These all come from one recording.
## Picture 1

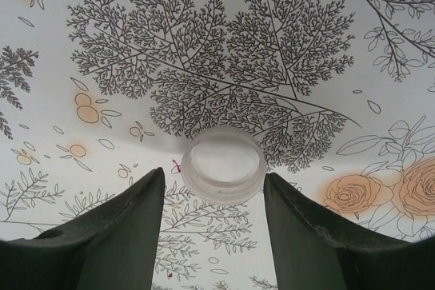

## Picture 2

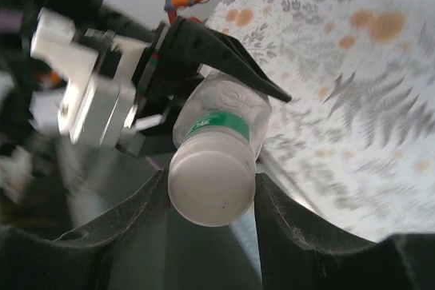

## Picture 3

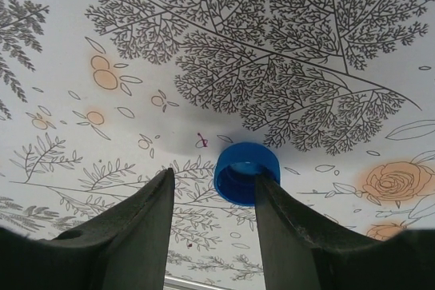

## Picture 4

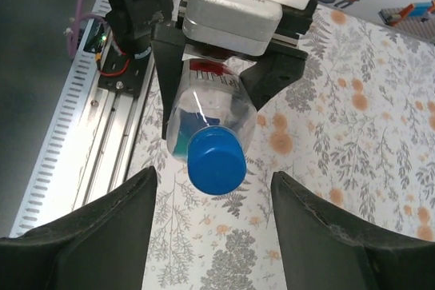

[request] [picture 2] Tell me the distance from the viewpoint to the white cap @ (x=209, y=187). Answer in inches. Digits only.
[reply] 5.4
